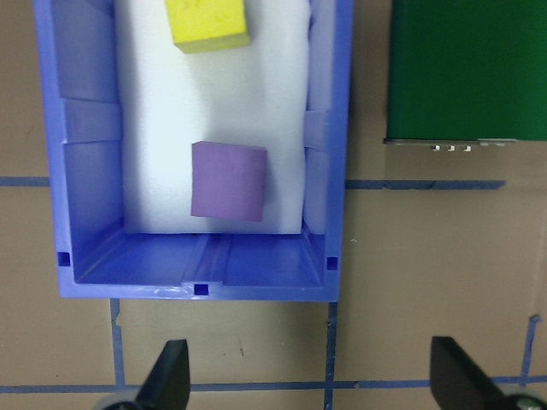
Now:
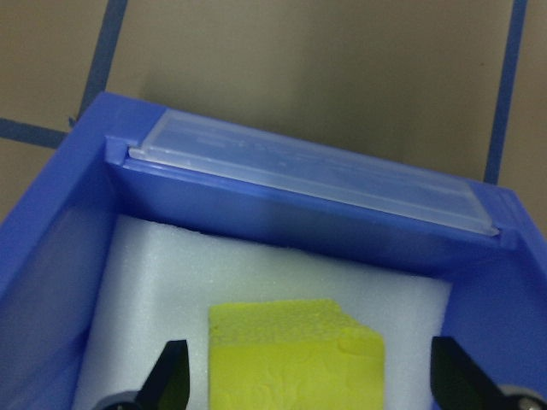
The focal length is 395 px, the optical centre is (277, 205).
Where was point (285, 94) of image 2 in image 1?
out of view
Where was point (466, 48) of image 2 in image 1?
out of view
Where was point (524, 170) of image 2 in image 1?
out of view
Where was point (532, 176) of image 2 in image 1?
out of view
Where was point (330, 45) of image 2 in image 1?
out of view
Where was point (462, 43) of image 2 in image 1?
out of view
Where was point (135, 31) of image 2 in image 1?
out of view
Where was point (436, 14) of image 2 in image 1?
out of view
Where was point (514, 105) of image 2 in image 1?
out of view
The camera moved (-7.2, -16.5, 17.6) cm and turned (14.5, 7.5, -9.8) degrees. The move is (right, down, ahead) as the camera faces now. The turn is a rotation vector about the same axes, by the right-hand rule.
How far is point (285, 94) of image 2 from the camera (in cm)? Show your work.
Match in image 1: out of view, so can't triangulate
Depth by eye ≈ 22.9 cm
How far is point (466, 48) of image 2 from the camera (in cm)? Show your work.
Match in image 1: out of view, so can't triangulate
Depth by eye ≈ 24.6 cm
